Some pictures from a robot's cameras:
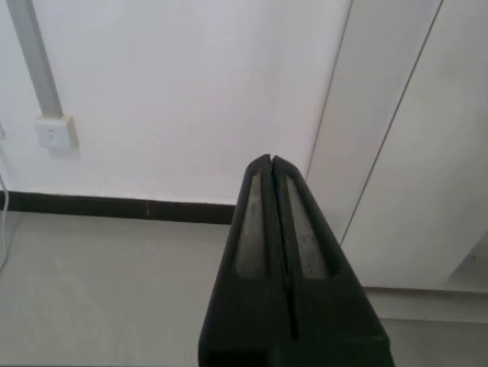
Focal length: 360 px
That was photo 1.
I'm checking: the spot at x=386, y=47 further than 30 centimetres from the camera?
yes
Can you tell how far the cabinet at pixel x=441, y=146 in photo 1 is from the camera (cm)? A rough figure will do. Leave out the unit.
46
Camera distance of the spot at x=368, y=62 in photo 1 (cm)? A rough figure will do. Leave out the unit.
49
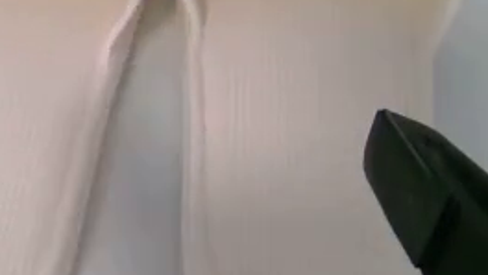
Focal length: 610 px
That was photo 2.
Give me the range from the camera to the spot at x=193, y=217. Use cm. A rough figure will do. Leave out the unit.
22
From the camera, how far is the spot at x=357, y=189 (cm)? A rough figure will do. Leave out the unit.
22
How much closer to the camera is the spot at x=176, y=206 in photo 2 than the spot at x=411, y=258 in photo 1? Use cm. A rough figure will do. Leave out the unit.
40
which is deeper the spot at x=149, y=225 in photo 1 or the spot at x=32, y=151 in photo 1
spot at x=149, y=225 in photo 1
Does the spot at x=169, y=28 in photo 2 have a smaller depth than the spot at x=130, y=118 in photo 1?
yes
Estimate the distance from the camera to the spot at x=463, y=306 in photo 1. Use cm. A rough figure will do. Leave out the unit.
80
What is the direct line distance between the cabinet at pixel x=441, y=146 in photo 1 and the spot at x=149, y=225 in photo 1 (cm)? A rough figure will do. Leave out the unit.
65
